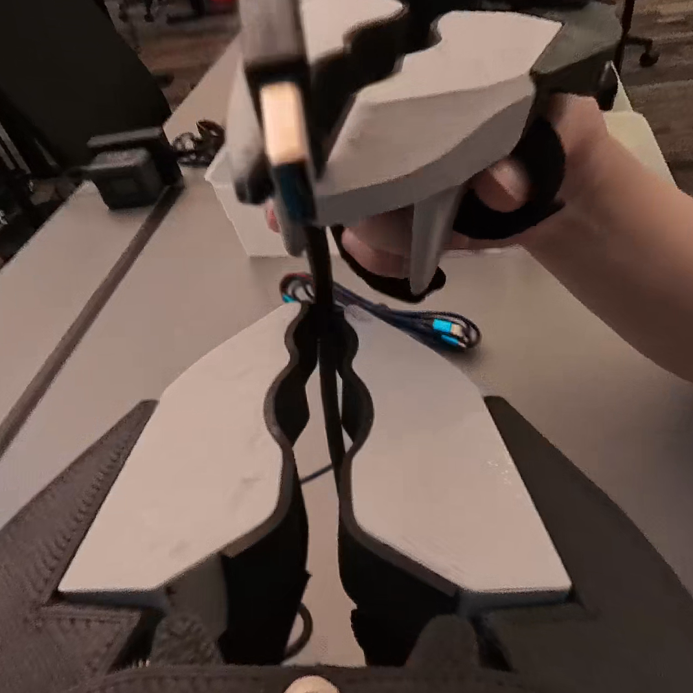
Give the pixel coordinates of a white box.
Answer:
[238,215]

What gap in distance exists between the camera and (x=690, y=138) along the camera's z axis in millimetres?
1853

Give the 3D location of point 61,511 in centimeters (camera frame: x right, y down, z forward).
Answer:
(-4.1, 2.3, 7.2)

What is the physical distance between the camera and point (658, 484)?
13.30 inches

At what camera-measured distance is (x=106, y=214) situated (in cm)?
68.2

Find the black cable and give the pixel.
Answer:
[322, 263]

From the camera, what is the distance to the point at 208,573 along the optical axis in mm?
66

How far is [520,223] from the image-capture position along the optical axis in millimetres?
146

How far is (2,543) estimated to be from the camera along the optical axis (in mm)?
68

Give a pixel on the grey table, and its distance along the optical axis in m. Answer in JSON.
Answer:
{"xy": [83, 296], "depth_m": 0.563}

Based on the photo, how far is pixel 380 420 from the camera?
3.55 inches

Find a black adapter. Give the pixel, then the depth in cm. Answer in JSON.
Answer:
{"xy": [131, 175], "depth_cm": 64.8}

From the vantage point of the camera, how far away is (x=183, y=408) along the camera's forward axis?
91 millimetres
